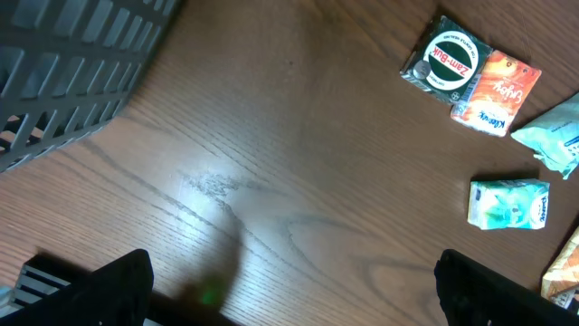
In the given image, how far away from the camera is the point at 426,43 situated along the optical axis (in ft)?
0.94

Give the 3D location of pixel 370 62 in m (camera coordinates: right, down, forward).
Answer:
(0.083, -0.107, 0.308)

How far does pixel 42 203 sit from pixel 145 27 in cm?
24.3

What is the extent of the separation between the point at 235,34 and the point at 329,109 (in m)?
0.12

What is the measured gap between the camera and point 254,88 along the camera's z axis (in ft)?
1.02

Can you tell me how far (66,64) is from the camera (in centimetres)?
16.9

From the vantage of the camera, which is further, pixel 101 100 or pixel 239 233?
pixel 239 233

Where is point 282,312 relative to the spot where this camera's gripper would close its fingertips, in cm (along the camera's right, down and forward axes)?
(-1.0, 15.6, 27.8)

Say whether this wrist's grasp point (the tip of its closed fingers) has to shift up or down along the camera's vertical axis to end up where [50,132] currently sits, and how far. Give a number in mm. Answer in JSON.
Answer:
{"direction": "up", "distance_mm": 54}

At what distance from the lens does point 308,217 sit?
34.5 cm

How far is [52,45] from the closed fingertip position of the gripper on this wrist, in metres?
0.16

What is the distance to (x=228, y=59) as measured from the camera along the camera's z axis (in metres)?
0.30

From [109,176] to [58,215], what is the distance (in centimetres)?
8.1

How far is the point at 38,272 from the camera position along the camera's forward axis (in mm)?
331

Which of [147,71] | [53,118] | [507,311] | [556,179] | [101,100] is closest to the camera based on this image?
[507,311]

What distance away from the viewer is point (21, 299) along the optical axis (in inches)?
13.28

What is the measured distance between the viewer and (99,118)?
0.849 ft

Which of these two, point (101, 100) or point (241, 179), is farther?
point (241, 179)

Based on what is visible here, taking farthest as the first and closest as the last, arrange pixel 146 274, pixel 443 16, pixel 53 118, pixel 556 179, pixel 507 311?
pixel 556 179, pixel 443 16, pixel 53 118, pixel 146 274, pixel 507 311

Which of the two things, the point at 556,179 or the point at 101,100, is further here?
the point at 556,179

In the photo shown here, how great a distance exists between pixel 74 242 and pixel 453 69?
1.506 ft

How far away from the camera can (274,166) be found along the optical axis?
1.081 feet

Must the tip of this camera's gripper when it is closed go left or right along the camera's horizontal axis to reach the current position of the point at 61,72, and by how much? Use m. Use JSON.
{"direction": "left", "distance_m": 0.133}

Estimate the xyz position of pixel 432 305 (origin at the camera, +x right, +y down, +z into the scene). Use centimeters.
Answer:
(18.4, 18.4, 37.8)

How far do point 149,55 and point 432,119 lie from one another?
0.30 m

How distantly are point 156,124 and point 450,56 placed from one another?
1.011 ft

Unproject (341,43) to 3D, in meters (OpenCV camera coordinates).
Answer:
(0.052, -0.124, 0.303)
